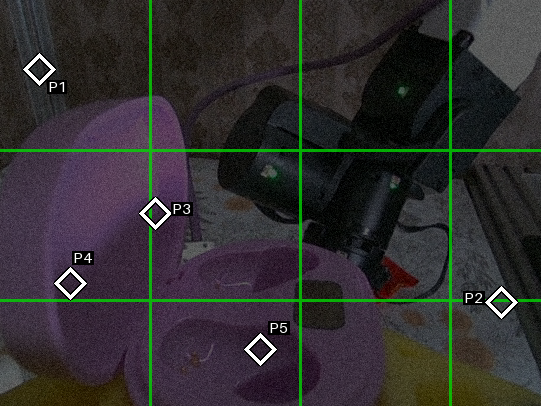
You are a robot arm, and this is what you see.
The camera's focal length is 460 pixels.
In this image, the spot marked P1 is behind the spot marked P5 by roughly 68.9 centimeters.
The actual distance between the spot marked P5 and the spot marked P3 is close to 4.2 centimeters.
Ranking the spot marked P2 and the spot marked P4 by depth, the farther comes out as the spot marked P2.
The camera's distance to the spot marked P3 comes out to 10.2 centimeters.
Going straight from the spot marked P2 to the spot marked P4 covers 46.6 centimeters.
